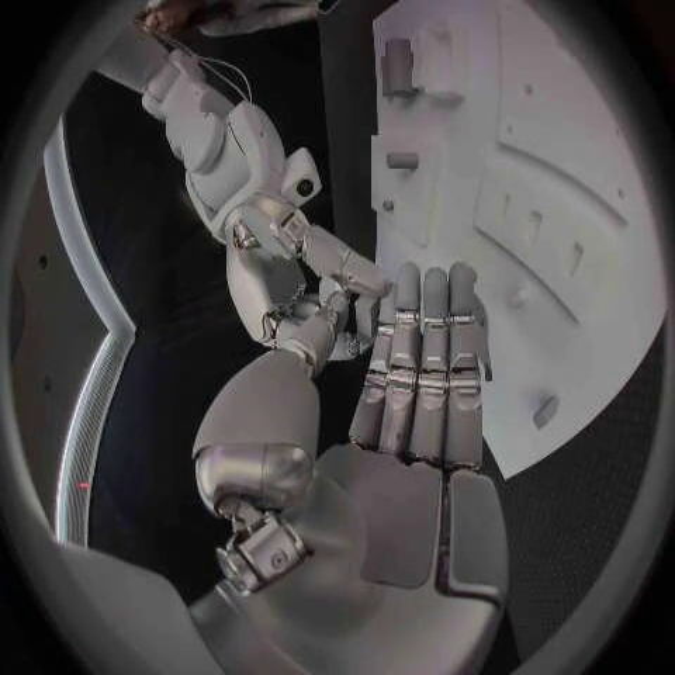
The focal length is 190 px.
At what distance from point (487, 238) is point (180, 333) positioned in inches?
62.51

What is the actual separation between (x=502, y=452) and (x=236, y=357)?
103.6cm

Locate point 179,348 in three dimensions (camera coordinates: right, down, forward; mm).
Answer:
(-1069, 58, 1007)

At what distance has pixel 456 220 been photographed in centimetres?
17.1

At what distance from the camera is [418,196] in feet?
0.669

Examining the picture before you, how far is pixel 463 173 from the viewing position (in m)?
0.140

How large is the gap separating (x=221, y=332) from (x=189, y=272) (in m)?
0.502

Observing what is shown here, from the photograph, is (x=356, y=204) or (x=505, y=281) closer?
(x=505, y=281)

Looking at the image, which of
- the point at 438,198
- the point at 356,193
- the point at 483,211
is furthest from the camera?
the point at 356,193

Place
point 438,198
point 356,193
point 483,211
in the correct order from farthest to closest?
point 356,193 → point 438,198 → point 483,211

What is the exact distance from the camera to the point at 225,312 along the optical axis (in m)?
1.147

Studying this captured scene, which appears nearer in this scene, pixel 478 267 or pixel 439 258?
pixel 478 267

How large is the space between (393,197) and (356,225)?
0.251 m

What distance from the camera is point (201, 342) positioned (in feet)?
3.313

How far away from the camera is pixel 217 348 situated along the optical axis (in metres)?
0.965

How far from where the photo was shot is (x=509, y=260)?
0.407 ft

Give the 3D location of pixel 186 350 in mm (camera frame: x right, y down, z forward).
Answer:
(-977, 69, 985)

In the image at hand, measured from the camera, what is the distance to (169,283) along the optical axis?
106.9 centimetres

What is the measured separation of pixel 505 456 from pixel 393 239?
314mm

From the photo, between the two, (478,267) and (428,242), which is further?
(428,242)

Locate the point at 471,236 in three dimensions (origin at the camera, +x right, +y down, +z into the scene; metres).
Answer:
(0.130, -0.080, 0.158)

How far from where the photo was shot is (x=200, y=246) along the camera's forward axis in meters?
1.019

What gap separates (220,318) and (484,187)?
1.357 metres
